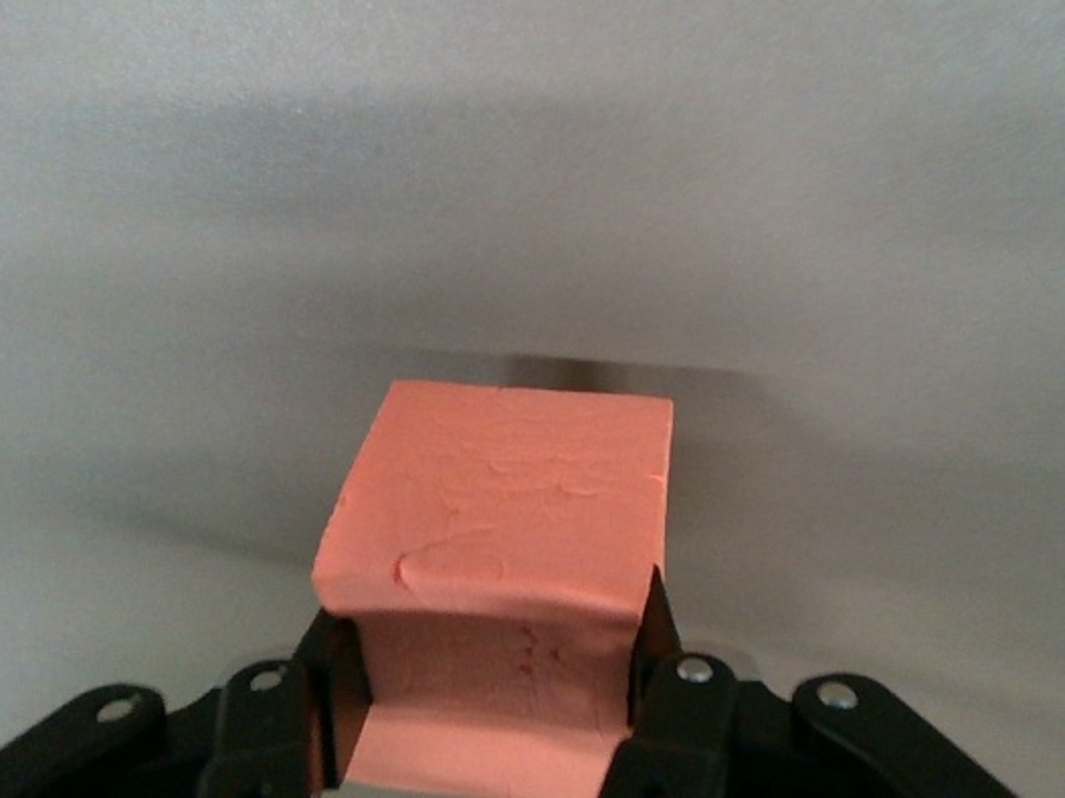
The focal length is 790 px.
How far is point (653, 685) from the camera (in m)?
0.113
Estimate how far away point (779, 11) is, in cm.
17.2
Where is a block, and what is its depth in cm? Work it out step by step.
Position in the image: (492, 546)
Edge pixels: (313, 579), (644, 601)
Size in pixels = √((644 − 313)² + (601 − 579)²) = 332 px
True size ≈ 5.3 cm
Distance = focal length × true size / size in pixels = 790 × 5.3 / 332 = 12.6 cm
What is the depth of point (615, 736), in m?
0.134
